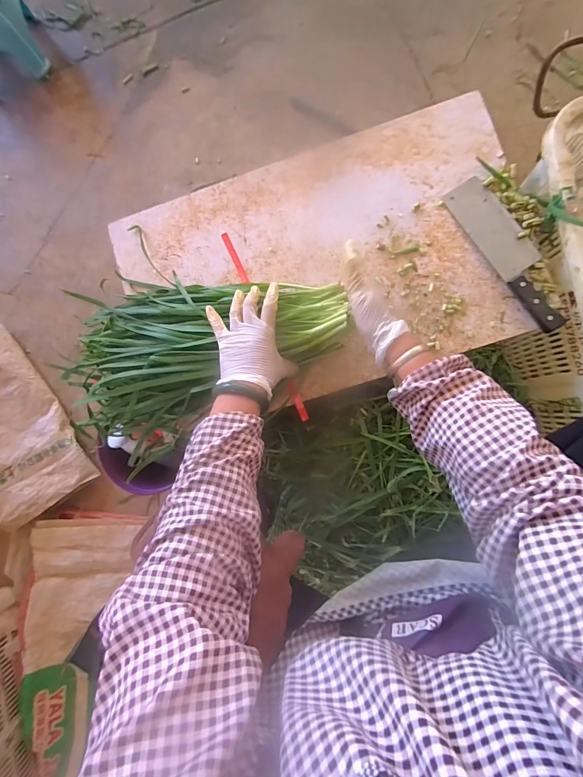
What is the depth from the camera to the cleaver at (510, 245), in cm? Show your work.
Edge pixels: (457, 185), (565, 324)
Real size parallel to the image plane ≈ 27.4 cm
Size in pixels = √((565 - 457)² + (324 - 185)²) = 176 px
Focal length ≈ 350 px
Depth = focal length · real size / size in pixels = 350 · 27.4 / 176 = 54.5 cm
